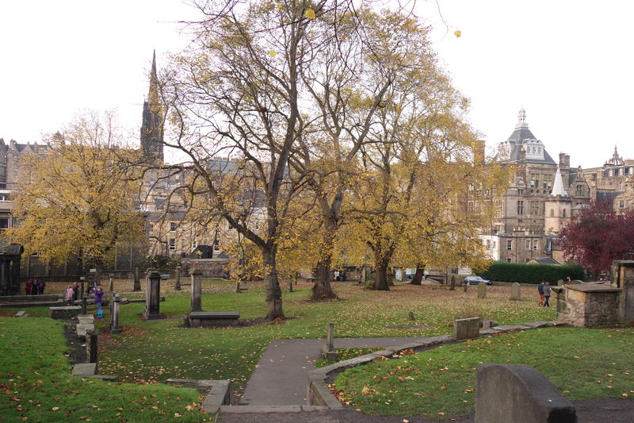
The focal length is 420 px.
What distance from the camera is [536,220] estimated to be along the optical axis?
71.1 meters

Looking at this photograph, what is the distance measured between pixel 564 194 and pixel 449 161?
48093 mm

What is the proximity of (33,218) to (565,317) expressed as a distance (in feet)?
110

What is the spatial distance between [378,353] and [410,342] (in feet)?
5.88

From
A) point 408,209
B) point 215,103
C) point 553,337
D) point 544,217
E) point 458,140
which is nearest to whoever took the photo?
point 553,337

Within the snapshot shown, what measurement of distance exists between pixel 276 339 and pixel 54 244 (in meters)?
22.8

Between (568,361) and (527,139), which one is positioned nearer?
(568,361)

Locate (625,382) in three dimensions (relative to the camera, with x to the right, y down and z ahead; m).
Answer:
(5.78, 3.21, 7.94)

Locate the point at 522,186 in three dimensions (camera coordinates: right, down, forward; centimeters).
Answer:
(3490, -430, 7194)

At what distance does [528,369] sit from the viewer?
3789 mm

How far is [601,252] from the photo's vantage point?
131 feet

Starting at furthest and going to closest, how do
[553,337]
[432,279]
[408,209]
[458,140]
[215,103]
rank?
[432,279], [458,140], [408,209], [215,103], [553,337]

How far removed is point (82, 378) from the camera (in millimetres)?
8242

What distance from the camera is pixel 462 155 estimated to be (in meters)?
32.3

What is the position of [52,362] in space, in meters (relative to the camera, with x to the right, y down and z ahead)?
(-5.85, 3.33, 9.38)

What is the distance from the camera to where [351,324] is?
16438mm

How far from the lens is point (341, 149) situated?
2758cm

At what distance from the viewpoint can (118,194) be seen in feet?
90.4

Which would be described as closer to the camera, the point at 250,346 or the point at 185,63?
the point at 250,346

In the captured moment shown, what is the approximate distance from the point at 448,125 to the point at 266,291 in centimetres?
1828

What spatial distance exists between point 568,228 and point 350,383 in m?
44.0

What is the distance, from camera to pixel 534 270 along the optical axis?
48531 millimetres

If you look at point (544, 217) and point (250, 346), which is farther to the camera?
point (544, 217)
